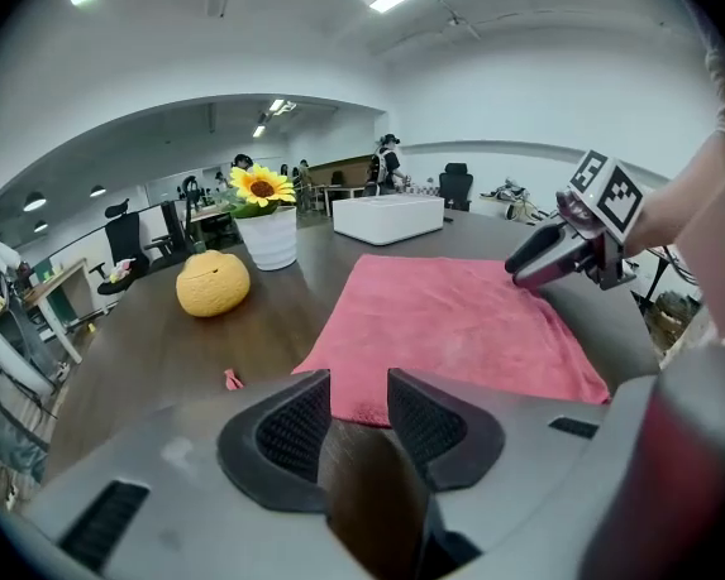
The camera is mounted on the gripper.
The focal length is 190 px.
Judging by depth only, is pixel column 203, row 164 nearer to the viewer than pixel column 196, row 257?
A. No B. Yes
A. No

depth of pixel column 219, row 364
A. 32.6 cm B. 15.1 cm C. 70.6 cm D. 152.7 cm
B. 15.1 cm

which of pixel column 343, row 204 and pixel column 247, row 121 does the camera see from farther away
A. pixel column 247, row 121 B. pixel column 343, row 204
A. pixel column 247, row 121

